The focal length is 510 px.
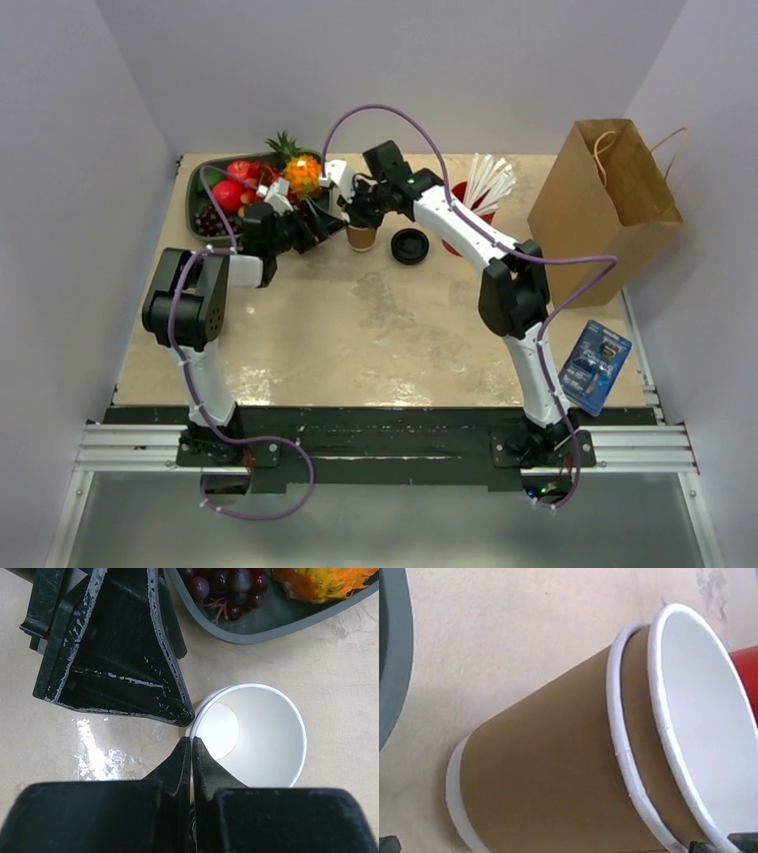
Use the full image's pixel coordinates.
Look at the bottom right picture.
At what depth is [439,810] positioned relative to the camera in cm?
21.9

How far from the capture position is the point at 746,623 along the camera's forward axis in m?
0.659

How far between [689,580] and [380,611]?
426 mm

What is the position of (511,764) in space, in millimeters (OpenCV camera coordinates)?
(-21, 19, 181)

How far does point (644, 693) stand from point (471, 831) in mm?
101

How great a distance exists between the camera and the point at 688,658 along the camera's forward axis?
19.7cm

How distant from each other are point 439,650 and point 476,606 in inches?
1.51

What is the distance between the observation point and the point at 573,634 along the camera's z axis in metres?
0.334

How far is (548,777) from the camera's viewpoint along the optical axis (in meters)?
0.168

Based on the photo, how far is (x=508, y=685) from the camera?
27.3cm

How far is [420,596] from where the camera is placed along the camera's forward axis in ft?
0.780

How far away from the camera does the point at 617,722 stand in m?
0.146

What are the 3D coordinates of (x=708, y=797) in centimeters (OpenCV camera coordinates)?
(5.2, 3.2, 18.8)

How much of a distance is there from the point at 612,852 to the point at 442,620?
139mm

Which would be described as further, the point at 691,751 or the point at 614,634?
the point at 614,634

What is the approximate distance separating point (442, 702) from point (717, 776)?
12.4cm

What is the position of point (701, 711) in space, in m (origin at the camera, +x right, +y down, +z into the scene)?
(0.053, 0.001, 0.206)

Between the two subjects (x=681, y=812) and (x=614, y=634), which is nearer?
(x=681, y=812)

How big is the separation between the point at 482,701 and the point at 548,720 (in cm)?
9.2

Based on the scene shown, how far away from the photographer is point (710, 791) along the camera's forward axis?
19.1cm

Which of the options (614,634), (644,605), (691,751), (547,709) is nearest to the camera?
(547,709)

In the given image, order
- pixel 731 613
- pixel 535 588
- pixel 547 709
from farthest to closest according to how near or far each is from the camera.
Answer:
pixel 731 613, pixel 535 588, pixel 547 709
